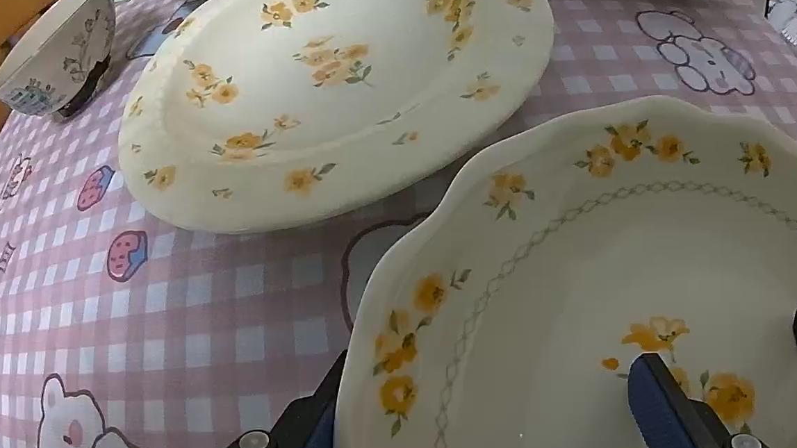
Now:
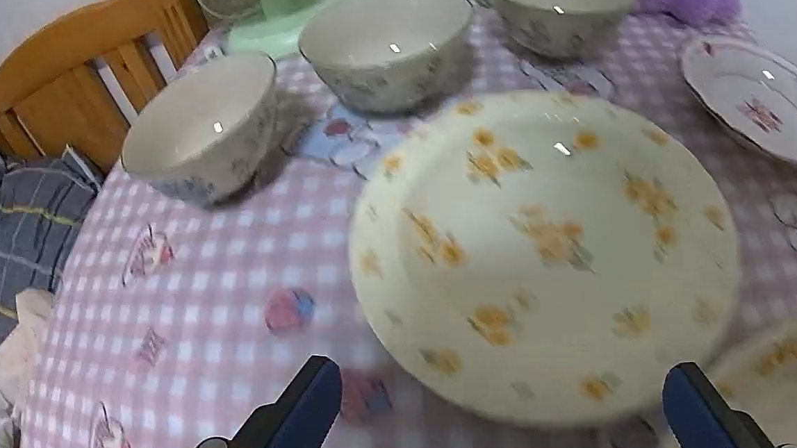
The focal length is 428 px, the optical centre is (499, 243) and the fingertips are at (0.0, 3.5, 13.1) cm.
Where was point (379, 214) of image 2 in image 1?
[157, 67]
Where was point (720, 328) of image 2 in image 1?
[509, 104]
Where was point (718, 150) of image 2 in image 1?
out of view
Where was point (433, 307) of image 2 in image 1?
[179, 136]
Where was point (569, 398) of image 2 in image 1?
[269, 194]
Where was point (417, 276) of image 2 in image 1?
[176, 112]
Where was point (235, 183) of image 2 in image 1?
[73, 86]
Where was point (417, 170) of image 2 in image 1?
[205, 25]
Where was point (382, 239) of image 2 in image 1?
[151, 85]
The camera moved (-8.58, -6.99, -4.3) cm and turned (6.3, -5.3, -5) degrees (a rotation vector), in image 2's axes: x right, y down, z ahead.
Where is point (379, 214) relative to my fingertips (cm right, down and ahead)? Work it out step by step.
In image 1: (157, 67)
Lens distortion: too large to triangulate
Depth by eye: about 21.7 cm
Right of the camera: about -6.3 cm
Down from the camera: about -1.5 cm
Offset = (right, down, depth) - fingertips = (-6.3, -1.5, 21.7) - (0.0, 3.5, 13.1) = (-6.3, -5.0, 8.6) cm
Would closing now pinch that exact spot? no
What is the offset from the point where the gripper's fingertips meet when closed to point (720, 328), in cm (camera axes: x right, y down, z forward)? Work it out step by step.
In image 1: (509, 104)
Lens distortion: too large to triangulate
Depth by eye: about 18.0 cm
Right of the camera: about 10.4 cm
Down from the camera: about 4.0 cm
Offset = (right, down, depth) - fingertips = (10.4, 4.0, 18.0) - (0.0, 3.5, 13.1) = (10.4, 0.5, 4.9) cm
Would closing now pinch that exact spot? no
